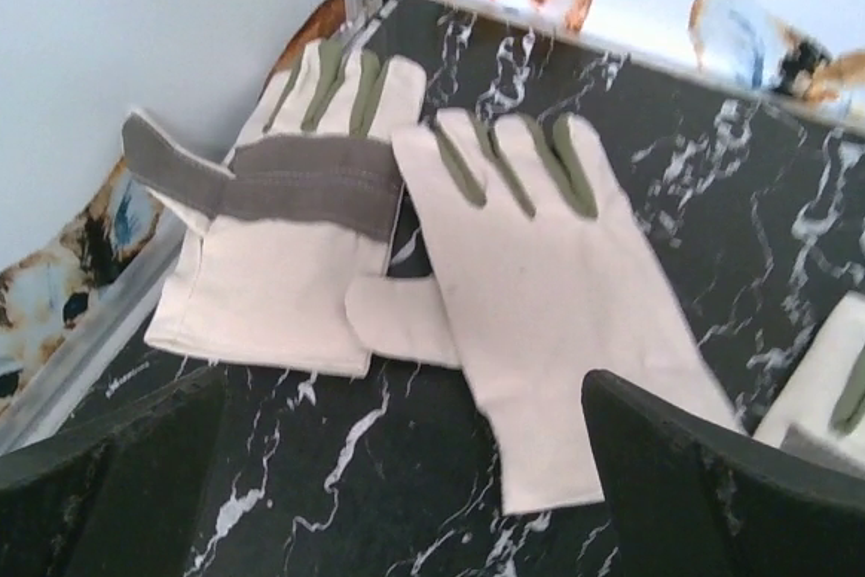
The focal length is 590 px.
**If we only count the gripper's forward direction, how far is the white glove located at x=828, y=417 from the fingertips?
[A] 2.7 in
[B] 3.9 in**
[A] 2.7 in

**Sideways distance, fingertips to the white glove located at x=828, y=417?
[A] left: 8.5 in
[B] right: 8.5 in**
[B] right: 8.5 in

